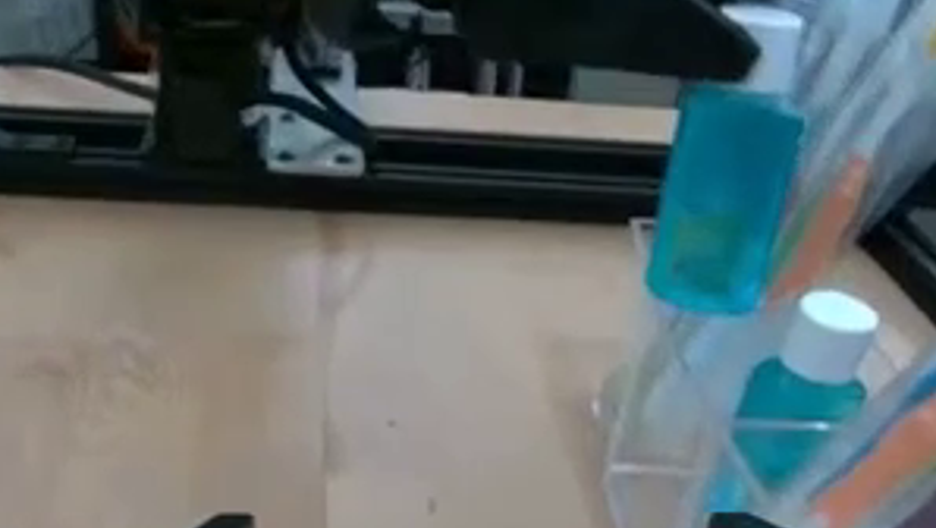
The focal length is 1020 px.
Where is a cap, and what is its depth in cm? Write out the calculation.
Pixel: (833, 325)
Opposite edges: (812, 381), (846, 297)
Apparent span = sqrt((846 - 812)^2 + (381 - 297)^2) = 91 px
True span ≈ 2.8 cm
Distance from the camera = focal length * true span / apparent span = 1020 * 2.8 / 91 = 31.4 cm
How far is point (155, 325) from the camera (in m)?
0.432
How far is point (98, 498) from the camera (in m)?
0.344
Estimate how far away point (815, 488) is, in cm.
25.9
